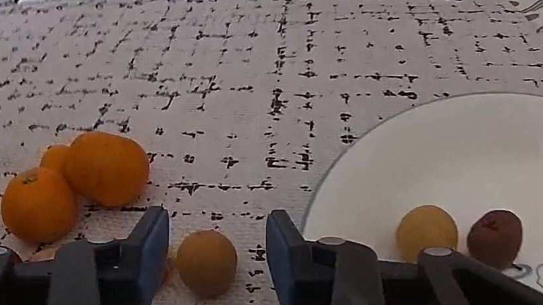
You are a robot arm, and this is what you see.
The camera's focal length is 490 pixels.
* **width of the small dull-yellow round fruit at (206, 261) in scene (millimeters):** 26
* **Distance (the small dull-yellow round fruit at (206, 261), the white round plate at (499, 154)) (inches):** 5.8
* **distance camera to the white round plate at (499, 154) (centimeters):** 21.1
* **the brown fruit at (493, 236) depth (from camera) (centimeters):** 17.0
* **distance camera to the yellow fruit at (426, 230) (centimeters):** 17.9
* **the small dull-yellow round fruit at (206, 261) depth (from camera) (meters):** 0.190
